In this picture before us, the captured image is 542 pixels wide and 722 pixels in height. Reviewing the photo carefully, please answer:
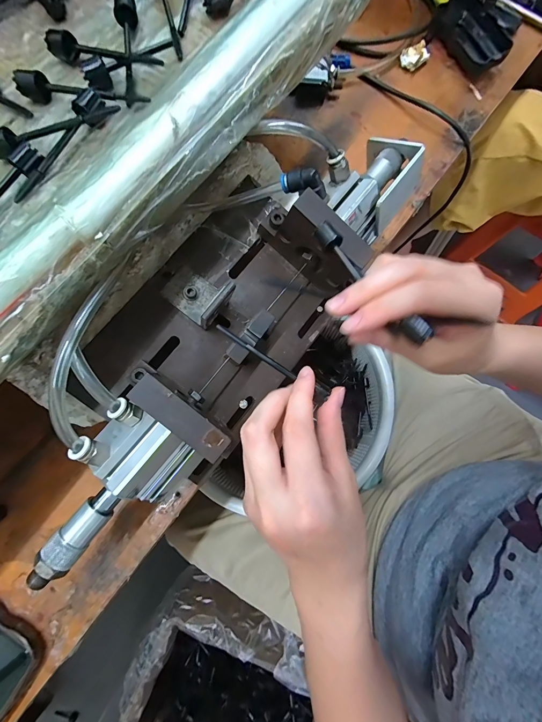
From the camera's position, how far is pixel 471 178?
0.559 metres

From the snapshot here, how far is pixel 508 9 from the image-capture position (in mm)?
410

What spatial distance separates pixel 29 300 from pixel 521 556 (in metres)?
0.351

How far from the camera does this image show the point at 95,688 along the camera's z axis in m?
0.869

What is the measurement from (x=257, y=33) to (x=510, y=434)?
0.479 metres

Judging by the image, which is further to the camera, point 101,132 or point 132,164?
point 101,132

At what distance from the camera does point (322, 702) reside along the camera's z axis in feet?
0.694

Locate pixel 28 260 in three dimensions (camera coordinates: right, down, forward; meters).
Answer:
(-0.128, -0.053, 0.159)

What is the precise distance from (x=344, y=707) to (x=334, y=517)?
0.158 m

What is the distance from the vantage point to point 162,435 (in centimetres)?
19.4

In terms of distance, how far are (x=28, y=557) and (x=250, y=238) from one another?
13.46 inches

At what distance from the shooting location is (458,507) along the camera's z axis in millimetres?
307

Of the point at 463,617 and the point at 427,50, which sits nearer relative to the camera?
the point at 463,617

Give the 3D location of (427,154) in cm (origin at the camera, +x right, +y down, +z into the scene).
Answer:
(19.1, -25.1, 36.6)

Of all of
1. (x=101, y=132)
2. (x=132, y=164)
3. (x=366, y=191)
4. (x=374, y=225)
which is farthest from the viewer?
(x=374, y=225)

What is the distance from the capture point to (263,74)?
0.206 meters

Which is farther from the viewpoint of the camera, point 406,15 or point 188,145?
point 406,15

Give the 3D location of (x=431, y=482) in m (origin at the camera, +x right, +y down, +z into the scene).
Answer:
(0.191, 0.145, 0.360)

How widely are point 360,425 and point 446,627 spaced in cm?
29.1

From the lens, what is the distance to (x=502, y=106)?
1.657 feet

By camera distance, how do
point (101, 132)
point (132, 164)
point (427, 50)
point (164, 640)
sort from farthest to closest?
point (164, 640)
point (427, 50)
point (101, 132)
point (132, 164)

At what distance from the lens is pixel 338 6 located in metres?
0.230

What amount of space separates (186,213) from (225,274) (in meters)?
0.070
